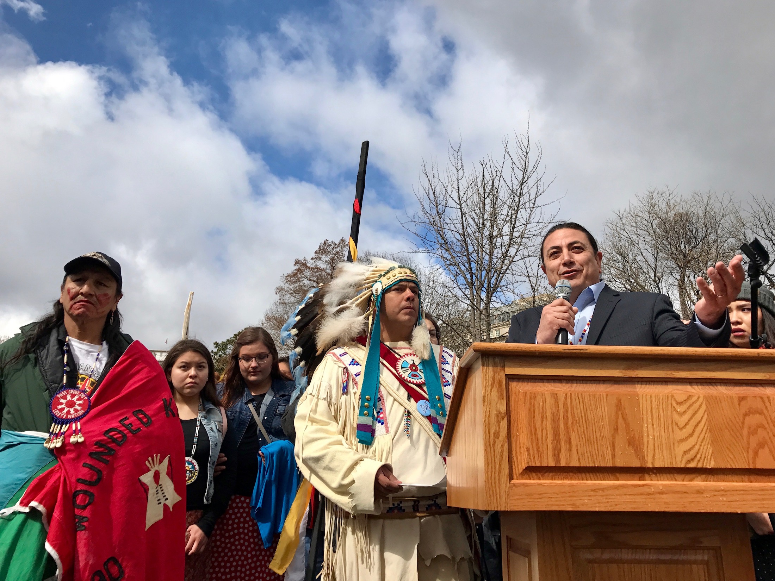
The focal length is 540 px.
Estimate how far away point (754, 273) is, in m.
1.77
